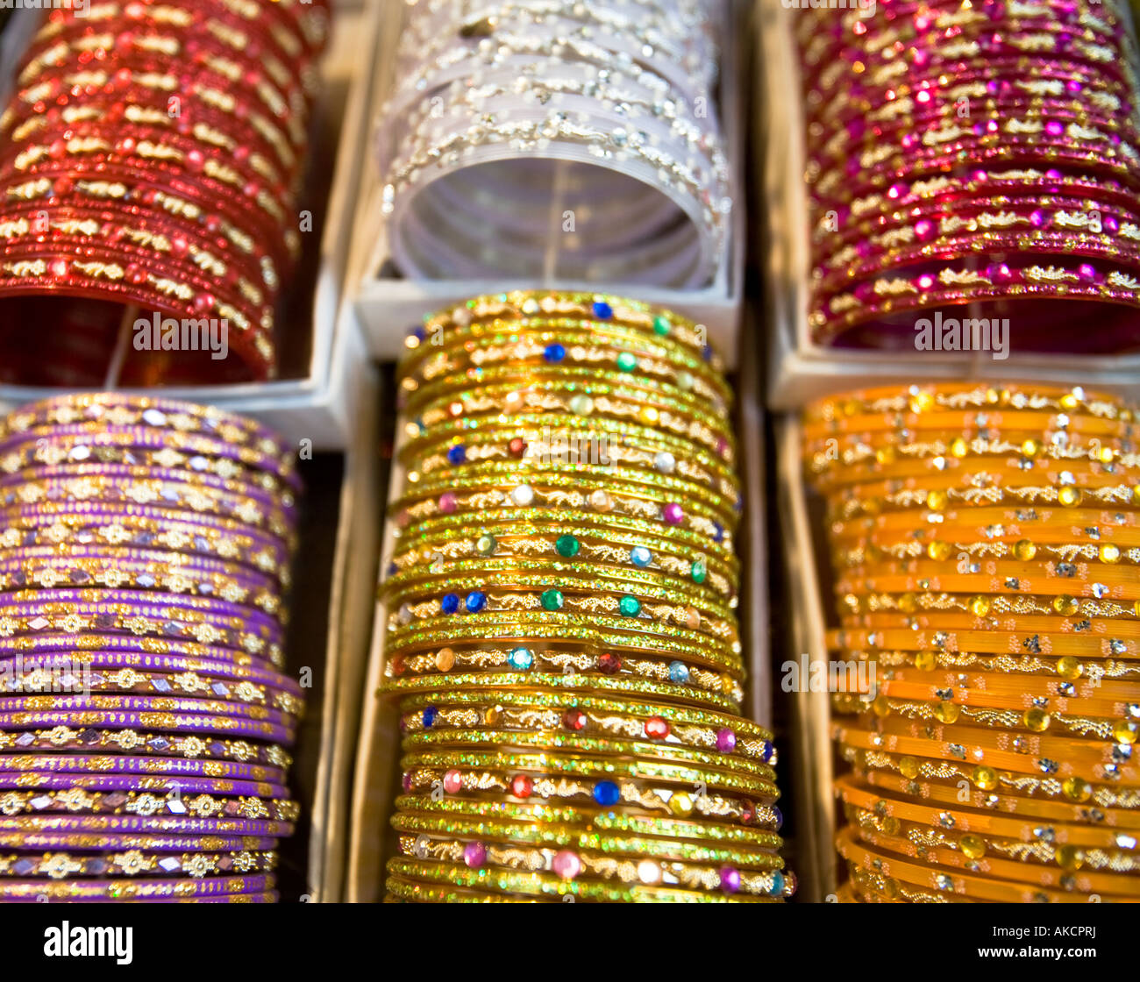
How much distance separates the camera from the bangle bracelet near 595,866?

roughly 24 cm

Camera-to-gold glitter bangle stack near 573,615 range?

roughly 25 cm

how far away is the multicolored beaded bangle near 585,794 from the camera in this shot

roughly 24 cm

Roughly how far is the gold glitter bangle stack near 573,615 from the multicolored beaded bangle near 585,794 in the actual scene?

roughly 3 cm

